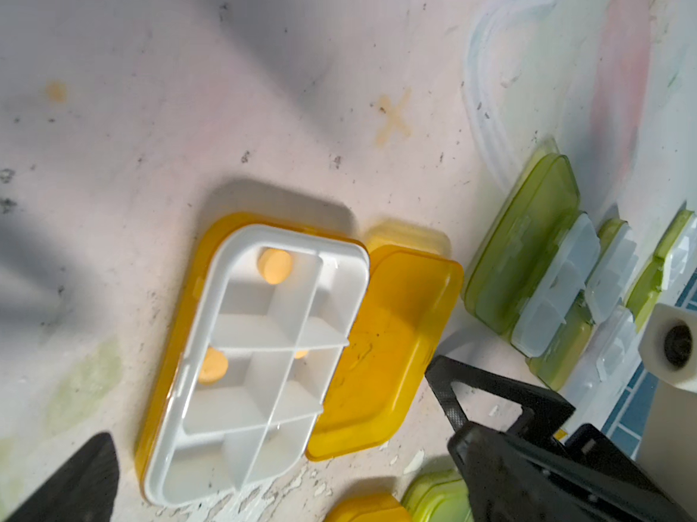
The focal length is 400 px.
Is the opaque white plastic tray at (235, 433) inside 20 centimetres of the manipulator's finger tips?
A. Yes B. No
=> A
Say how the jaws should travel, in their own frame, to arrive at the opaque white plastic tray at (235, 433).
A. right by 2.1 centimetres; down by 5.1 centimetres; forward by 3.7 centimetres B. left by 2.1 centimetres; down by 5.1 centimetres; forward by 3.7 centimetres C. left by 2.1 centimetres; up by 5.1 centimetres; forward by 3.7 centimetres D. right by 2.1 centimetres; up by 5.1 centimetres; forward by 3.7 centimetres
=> B
